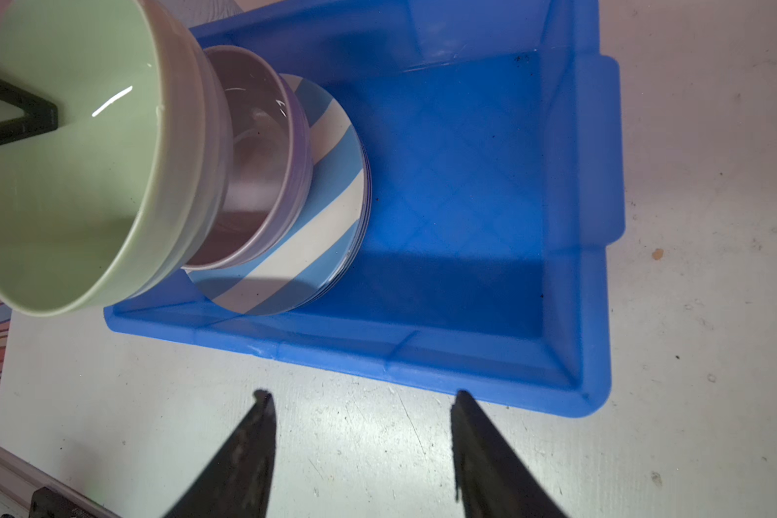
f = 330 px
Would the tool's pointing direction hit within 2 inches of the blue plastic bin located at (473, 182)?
no

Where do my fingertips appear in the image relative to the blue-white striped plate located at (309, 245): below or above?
In the image, the fingertips are below the blue-white striped plate located at (309, 245).

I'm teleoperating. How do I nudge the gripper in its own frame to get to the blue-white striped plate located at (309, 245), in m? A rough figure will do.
Shift 0.04 meters left, 0.05 meters down and 0.18 meters forward.

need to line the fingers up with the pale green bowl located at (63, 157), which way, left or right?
Left for the pale green bowl located at (63, 157).

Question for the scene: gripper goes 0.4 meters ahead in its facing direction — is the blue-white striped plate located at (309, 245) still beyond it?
no

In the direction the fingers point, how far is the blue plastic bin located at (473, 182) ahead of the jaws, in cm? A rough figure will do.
Still 20 centimeters.

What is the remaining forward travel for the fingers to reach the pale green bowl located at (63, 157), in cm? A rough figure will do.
Still 14 centimeters.

